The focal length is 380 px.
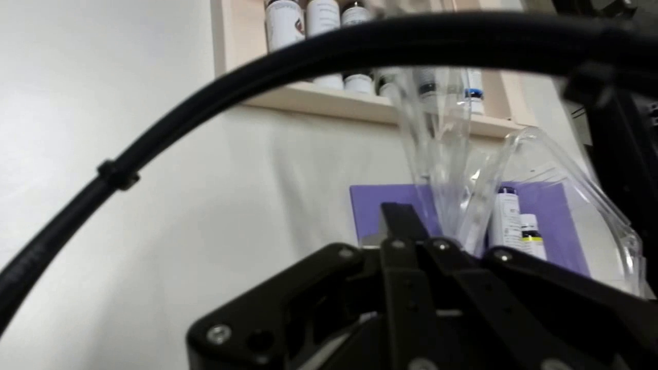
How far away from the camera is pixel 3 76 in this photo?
170 millimetres

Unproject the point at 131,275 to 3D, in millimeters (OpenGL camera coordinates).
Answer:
(-92, -41, -173)

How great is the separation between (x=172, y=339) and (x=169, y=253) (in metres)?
0.040

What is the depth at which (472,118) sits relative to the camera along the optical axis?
0.302 m

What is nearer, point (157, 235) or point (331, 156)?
point (157, 235)

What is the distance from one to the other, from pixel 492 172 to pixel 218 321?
0.284 metres

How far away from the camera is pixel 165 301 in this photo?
0.582 ft

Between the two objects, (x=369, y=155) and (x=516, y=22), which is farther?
(x=369, y=155)

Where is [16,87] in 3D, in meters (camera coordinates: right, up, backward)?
(-0.143, 0.045, -0.171)

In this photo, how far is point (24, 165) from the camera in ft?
0.540

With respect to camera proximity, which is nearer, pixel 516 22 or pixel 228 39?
pixel 516 22

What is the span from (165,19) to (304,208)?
0.135 metres

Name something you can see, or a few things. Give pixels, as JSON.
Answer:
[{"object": "black cable", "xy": [436, 41]}]

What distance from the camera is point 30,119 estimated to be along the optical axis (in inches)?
6.70

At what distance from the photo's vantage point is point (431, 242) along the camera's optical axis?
13.0 cm

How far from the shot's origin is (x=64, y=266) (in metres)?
0.162

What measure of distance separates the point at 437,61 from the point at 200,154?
157 millimetres

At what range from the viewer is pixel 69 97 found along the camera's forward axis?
18.1cm
